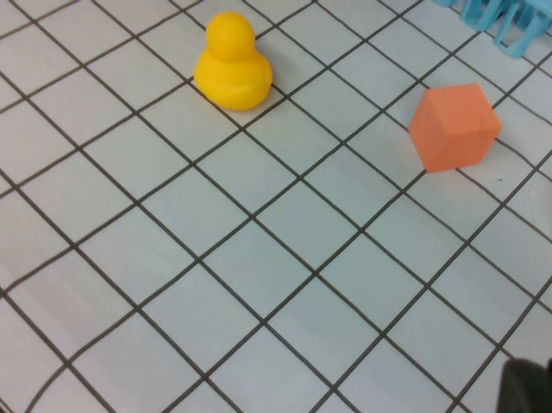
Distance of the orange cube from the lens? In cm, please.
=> around 34.5 cm
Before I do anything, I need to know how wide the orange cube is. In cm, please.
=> around 5.4 cm
